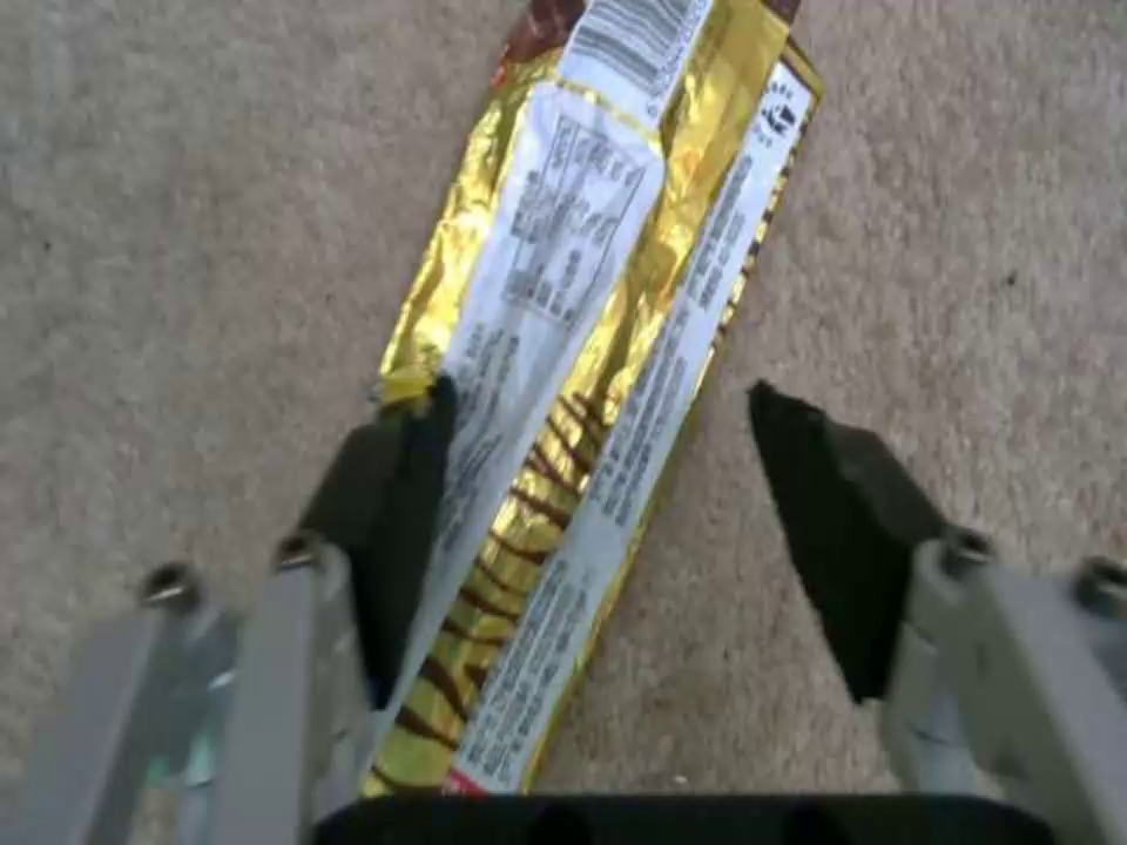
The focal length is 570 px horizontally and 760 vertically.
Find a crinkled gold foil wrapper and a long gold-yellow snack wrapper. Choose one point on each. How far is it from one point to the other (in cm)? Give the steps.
Crinkled gold foil wrapper: at (710, 113), depth ≈ 13.0 cm
Long gold-yellow snack wrapper: at (585, 154), depth ≈ 12.3 cm
Offset in the image plane ≈ 3.1 cm
Depth offset = 13.0 − 12.3 = 0.7 cm
Straight-line distance = √(offset in the image plane² + depth offset²) = √(3.1² + 0.7²) = 3.2 cm
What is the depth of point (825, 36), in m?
0.164
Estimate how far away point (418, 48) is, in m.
0.135
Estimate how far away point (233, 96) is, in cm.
12.5
